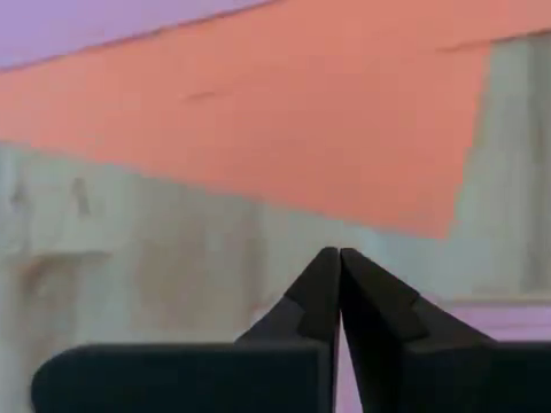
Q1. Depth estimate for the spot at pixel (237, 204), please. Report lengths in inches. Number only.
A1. 5.5

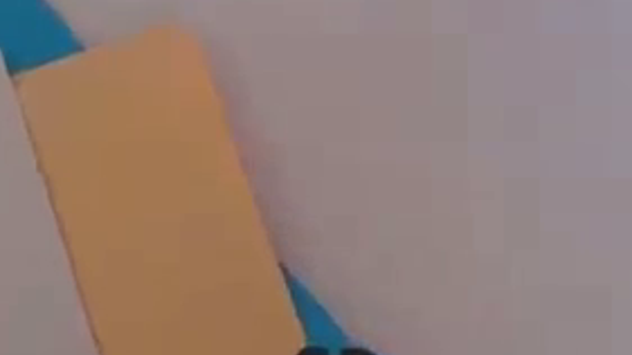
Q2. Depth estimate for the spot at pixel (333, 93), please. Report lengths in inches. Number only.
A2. 6.8

